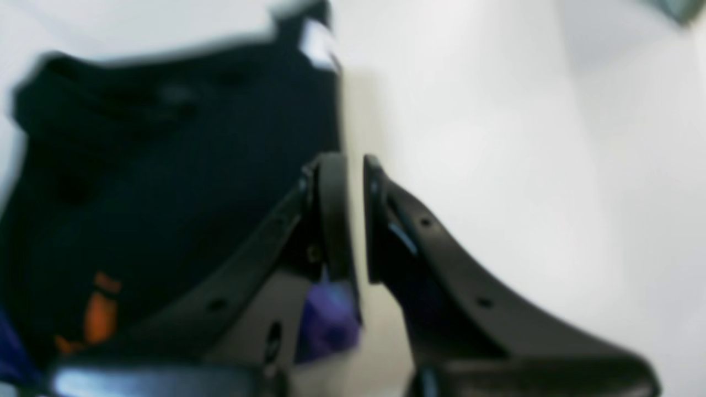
How far away does the surface at (626, 122) sit from the point where this was shot?
A. 21.5 cm B. 48.5 cm C. 32.3 cm

A

Quick one: depth of the surface at (558, 102)?
A. 10.9 cm B. 46.0 cm C. 22.4 cm

C

Based on this photo, what's the distance between the surface at (626, 122) and the surface at (632, 140) (cm)?

1.5 cm

Along the viewing direction, how far away is the surface at (659, 68)?
A. 23.5 cm B. 51.5 cm C. 113.0 cm D. 247.9 cm

A

Tell me how far into the scene the surface at (536, 21) sits, measured from the camera.
A. 25.7 cm B. 16.0 cm

A

dist the surface at (558, 102) to the surface at (659, 68)?
A. 5.0 cm B. 2.6 cm C. 9.6 cm

C

In three-dimensional space, how far apart are the surface at (351, 34) and the surface at (536, 21)?
A. 15.9 cm B. 7.3 cm

A

What's the z-distance of the surface at (508, 121) from the camera?
A. 21.9 cm B. 11.6 cm

A

